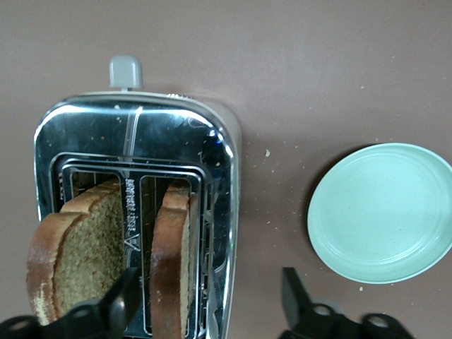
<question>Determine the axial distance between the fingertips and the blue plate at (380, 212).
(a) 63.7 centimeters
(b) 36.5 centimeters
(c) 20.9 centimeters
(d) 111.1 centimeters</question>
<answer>c</answer>
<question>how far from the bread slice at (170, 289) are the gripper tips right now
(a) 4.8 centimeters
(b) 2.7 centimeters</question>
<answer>b</answer>
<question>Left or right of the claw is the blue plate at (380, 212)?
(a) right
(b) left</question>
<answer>a</answer>
